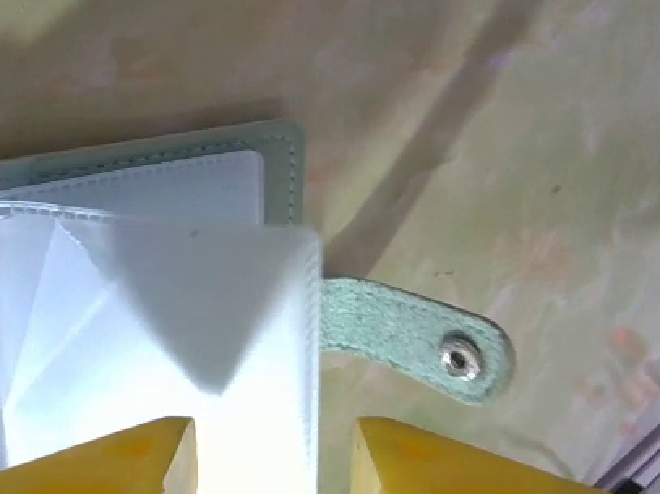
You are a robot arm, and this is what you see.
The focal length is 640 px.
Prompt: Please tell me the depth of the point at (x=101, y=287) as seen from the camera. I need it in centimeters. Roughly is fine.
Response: around 11 centimeters

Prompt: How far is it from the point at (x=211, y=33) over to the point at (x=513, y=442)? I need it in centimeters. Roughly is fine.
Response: around 23 centimeters

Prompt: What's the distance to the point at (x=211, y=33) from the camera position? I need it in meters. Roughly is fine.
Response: around 0.12 meters

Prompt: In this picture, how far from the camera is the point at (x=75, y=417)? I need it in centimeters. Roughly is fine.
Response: around 12 centimeters

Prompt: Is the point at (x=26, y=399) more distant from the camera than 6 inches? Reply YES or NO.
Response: NO

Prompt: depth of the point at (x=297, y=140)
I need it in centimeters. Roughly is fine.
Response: around 14 centimeters

